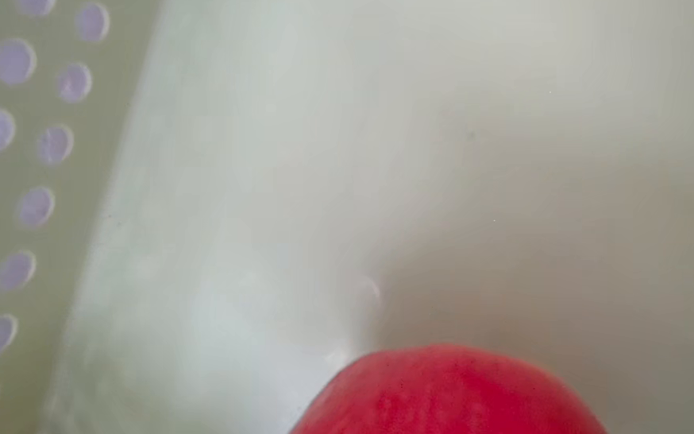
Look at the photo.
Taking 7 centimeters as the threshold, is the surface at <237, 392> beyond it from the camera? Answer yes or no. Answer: yes
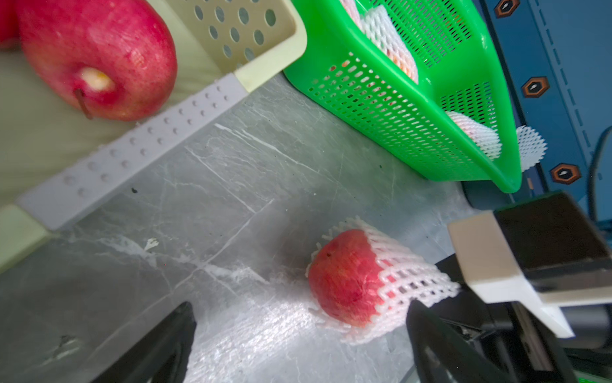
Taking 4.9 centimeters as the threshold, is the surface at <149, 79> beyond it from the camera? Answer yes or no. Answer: yes
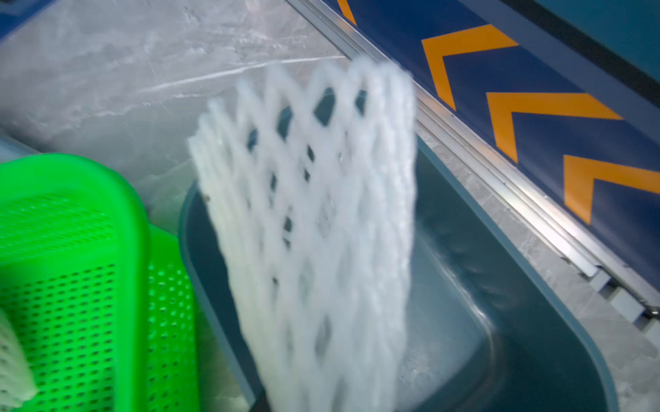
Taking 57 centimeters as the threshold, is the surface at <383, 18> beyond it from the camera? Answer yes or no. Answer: no
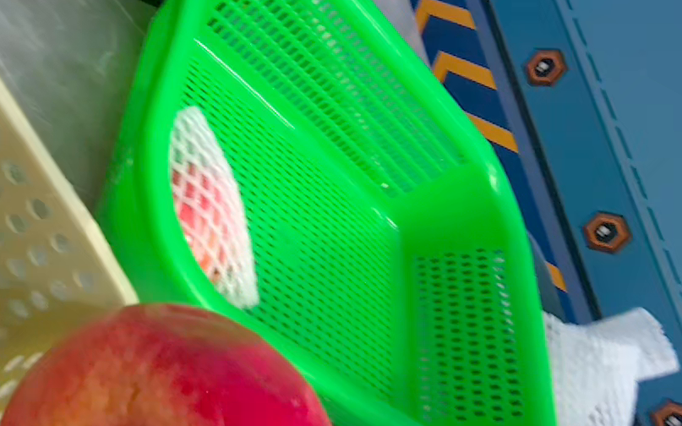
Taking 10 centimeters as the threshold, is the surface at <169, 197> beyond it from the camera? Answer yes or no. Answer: yes
